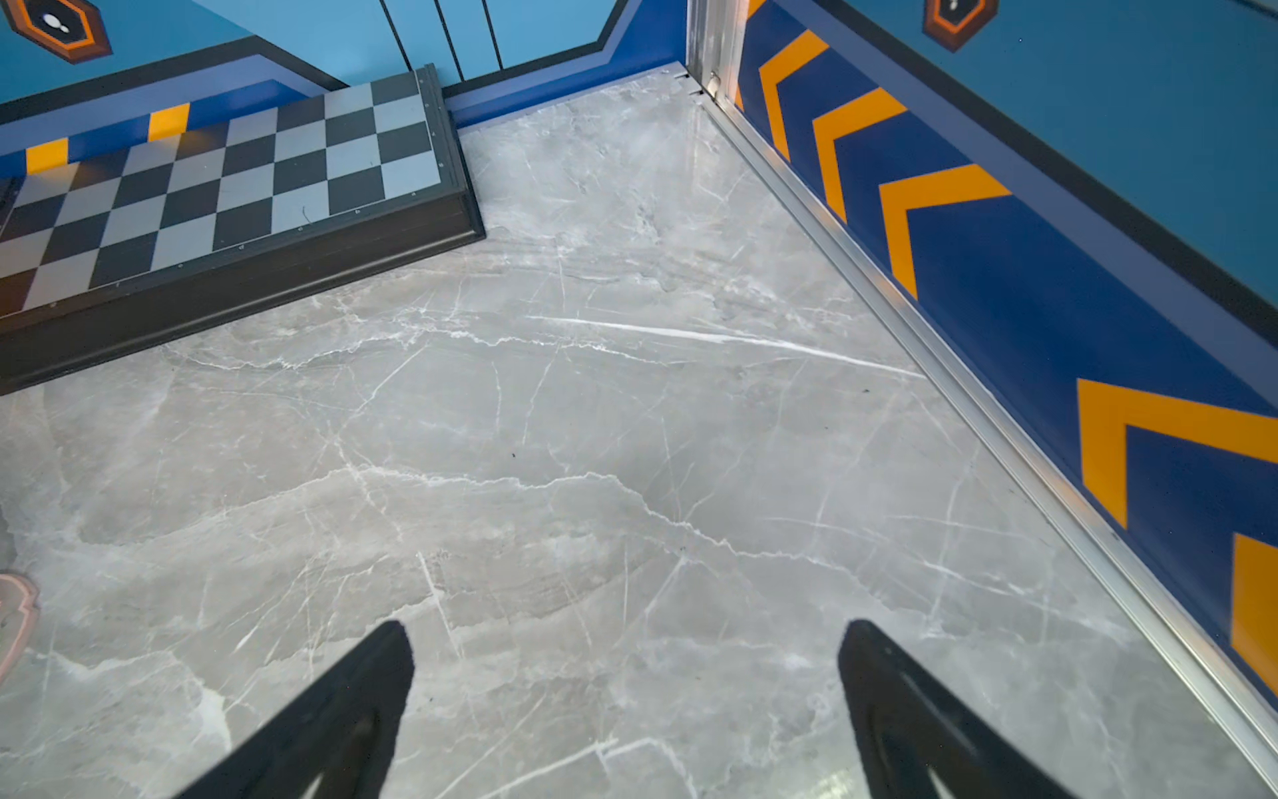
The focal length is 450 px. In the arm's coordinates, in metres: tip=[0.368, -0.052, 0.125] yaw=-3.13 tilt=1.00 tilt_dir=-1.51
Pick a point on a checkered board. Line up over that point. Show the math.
Checkered board: pixel (113, 218)
Going straight down, the gripper lands at: (646, 660)
Error right in the image ~ -0.347 m
Error up in the image ~ 0.235 m
Image right, in the arm's axes = (cos(yaw), sin(yaw)) = (cos(-3.13), sin(-3.13)) = (-1.000, -0.012)
Image up, in the arm's axes = (-sin(yaw), cos(yaw)) = (0.012, -1.000)
Move = error right * image right + error up * image up = -0.347 * (-1.000, -0.012) + 0.235 * (0.012, -1.000) = (0.350, -0.231) m
New position = tip + move = (0.368, -0.052) + (0.350, -0.231) = (0.718, -0.283) m
Distance to move = sqrt(0.350**2 + (-0.231)**2) = 0.419 m
Already lined up (within 0.02 m)? 0.419 >= 0.02, so no
